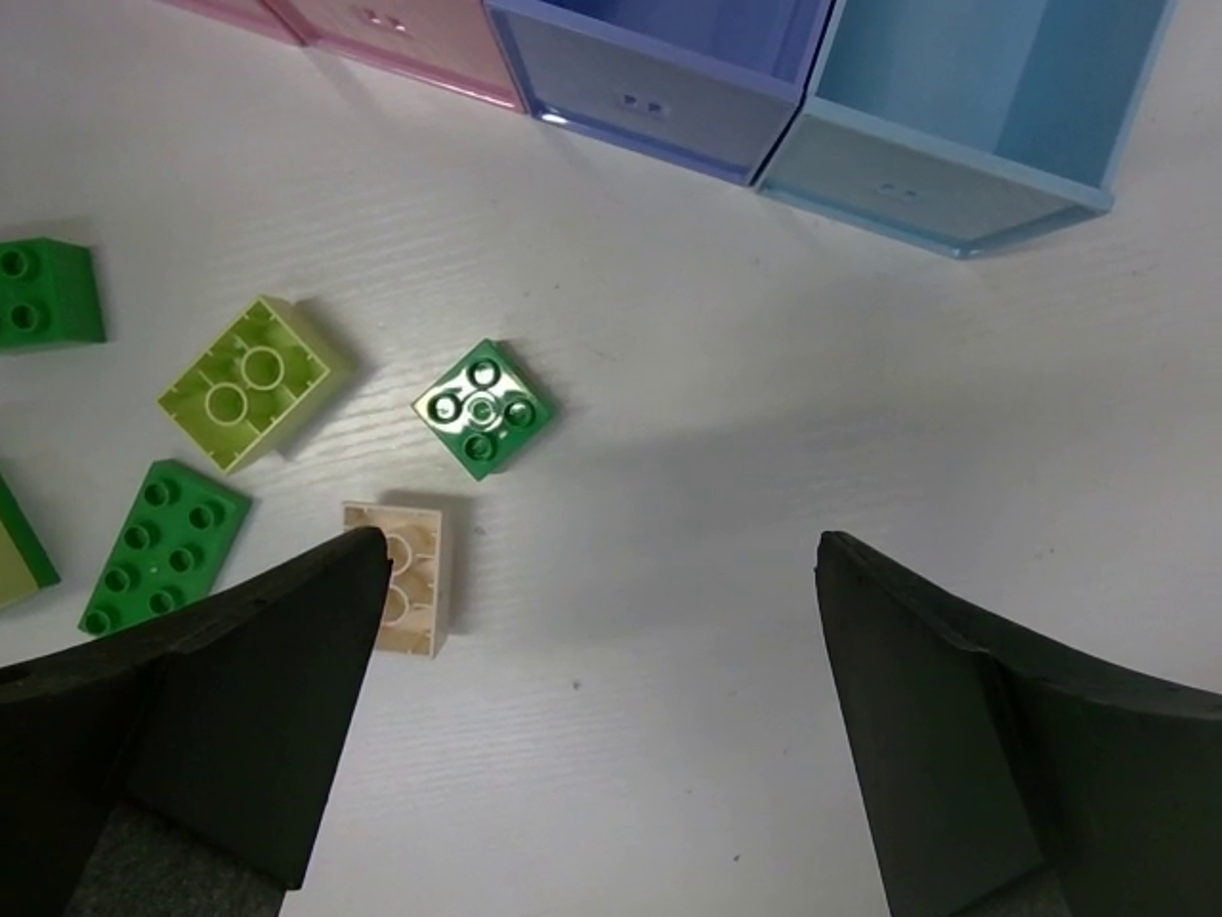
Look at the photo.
**Question:** If you cropped inward from the left edge of this photo, which would be cut off first, the lime lego at (249,379) or the green lego at (484,409)?
(A) the lime lego
(B) the green lego
**Answer:** (A)

**Question:** A person stands across from the camera looking straight at it. To that person, is the green lego at (484,409) on the right or left side of the lime lego at (249,379)?
(A) left
(B) right
**Answer:** (A)

